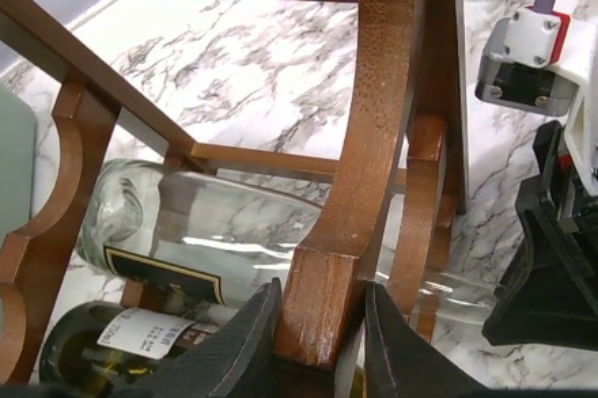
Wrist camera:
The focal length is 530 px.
Measured only along the gripper's pointing direction, how far away from the fingertips is the wine bottle @ 205,237 in inches?
5.0 in
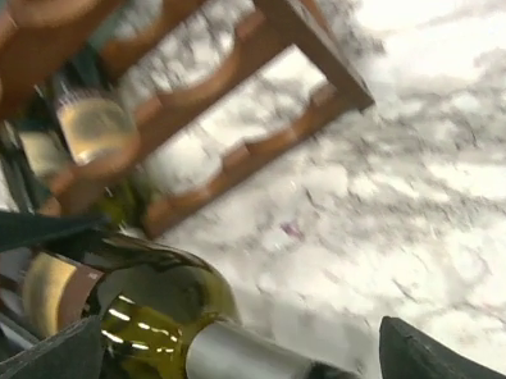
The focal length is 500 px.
Measured only along the gripper's pointing direction, how far away from the fingertips is the bottle @ 176,345 in inches?
0.8 in
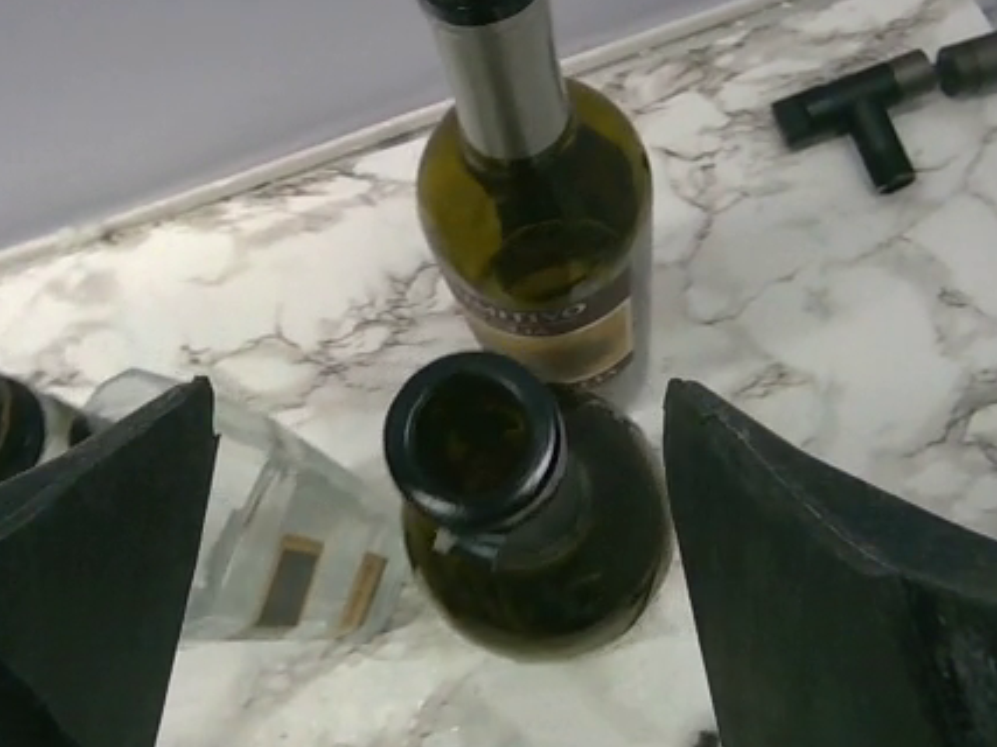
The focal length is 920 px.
Measured only along the gripper's pointing direction, how far away from the fingertips is the wine bottle @ 535,173 in inches?
4.0 in
